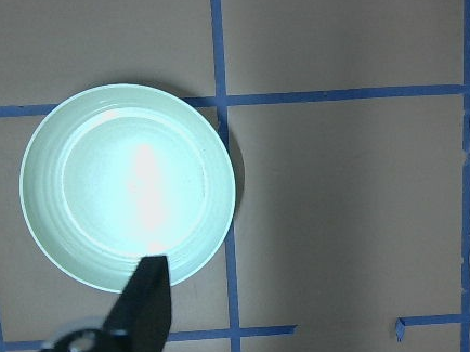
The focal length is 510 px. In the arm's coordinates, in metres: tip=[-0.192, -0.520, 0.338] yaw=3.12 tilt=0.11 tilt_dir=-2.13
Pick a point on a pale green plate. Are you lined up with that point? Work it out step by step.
Pale green plate: at (127, 173)
Where the gripper would land: (283, 150)
Offset right in the image ≈ -0.149 m
Offset up in the image ≈ -0.020 m
Image right, in the arm's axes = (cos(yaw), sin(yaw)) = (cos(3.12), sin(3.12)) = (-1.000, 0.022)
Image up, in the arm's axes = (-sin(yaw), cos(yaw)) = (-0.022, -1.000)
Move = offset right * image right + offset up * image up = -0.149 * (-1.000, 0.022) + (-0.020) * (-0.022, -1.000) = (0.149, 0.017) m
Target = tip + move = (-0.192, -0.520) + (0.149, 0.017) = (-0.043, -0.503) m
Distance to move = sqrt(0.149^2 + 0.017^2) = 0.150 m
Lined up (within 0.02 m)? 0.150 >= 0.02, so no
